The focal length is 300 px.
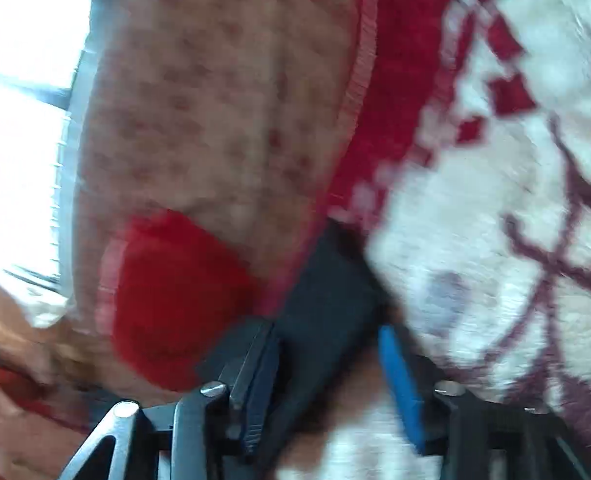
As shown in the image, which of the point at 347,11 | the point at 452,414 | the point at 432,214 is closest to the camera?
the point at 452,414

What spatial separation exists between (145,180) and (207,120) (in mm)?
175

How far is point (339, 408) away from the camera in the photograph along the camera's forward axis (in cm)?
14.9

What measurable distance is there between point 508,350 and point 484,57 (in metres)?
0.135

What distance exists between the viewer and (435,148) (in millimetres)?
141

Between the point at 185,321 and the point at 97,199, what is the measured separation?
353 millimetres

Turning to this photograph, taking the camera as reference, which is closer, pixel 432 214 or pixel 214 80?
pixel 432 214

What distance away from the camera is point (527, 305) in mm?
70

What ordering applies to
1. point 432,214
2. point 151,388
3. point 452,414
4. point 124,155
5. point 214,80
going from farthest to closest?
point 151,388, point 124,155, point 214,80, point 432,214, point 452,414

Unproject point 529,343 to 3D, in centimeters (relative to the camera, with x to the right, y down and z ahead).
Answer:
(6.8, 3.0, 6.5)

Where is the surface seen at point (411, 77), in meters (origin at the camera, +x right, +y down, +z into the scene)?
(0.075, -0.111, 0.171)

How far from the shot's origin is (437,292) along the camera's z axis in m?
0.109

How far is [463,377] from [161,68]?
1.861ft

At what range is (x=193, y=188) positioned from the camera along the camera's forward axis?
0.486 meters

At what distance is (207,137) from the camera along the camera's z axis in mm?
459

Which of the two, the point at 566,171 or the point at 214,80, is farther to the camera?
the point at 214,80

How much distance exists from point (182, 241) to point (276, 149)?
19.4 cm

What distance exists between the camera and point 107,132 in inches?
19.12

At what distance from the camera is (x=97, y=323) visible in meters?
0.739

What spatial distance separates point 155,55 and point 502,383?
1.944 ft

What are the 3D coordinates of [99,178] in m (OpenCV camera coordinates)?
(-0.417, -0.133, 0.531)

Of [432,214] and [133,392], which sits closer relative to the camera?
[432,214]

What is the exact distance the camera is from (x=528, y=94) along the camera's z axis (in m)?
0.088
